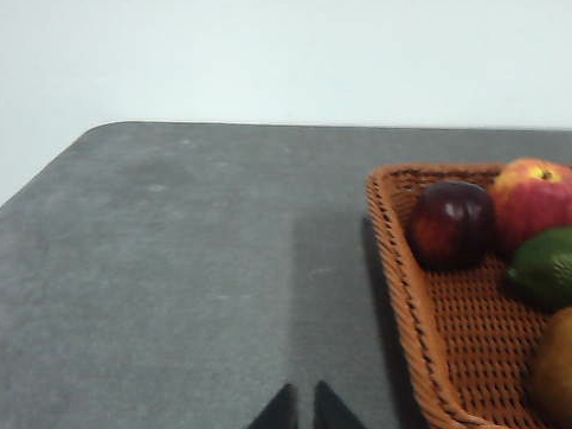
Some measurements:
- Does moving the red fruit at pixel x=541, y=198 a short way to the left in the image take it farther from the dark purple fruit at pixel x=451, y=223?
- no
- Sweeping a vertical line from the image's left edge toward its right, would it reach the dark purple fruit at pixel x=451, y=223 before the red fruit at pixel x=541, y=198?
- yes
